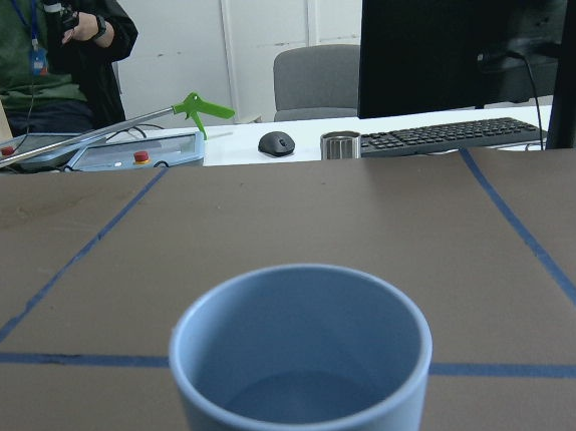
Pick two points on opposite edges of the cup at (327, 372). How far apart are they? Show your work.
Physical size ~ 7.1 cm
Opposite edges: (172, 372), (426, 372)
Apparent size = 426 - 172 = 254 px
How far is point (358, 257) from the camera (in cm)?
38.9
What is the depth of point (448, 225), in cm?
42.6
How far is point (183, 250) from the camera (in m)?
0.431
